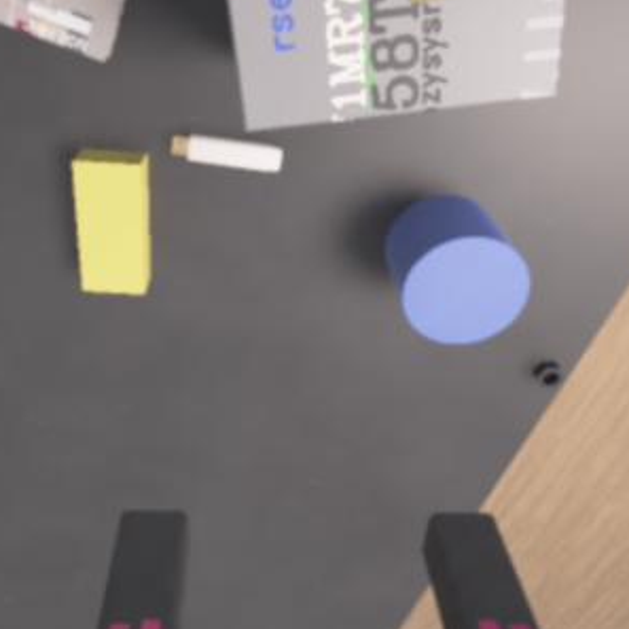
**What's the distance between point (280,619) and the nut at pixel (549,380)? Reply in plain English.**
The segment joining point (280,619) and the nut at pixel (549,380) has a length of 25.0 cm.

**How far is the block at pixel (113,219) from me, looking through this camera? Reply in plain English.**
The block at pixel (113,219) lies at roughly 26.3 cm from the camera.

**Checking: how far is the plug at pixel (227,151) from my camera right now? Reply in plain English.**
The plug at pixel (227,151) sits 25.9 cm from the camera.

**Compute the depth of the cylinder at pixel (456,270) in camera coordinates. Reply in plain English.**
The cylinder at pixel (456,270) lies at roughly 25.7 cm from the camera.

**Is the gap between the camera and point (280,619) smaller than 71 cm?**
yes

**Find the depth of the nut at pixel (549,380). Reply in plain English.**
The camera is separated from the nut at pixel (549,380) by 34.4 cm.

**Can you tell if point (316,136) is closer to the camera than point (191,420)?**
yes

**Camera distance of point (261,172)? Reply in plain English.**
The camera sees point (261,172) at a depth of 27.2 cm.

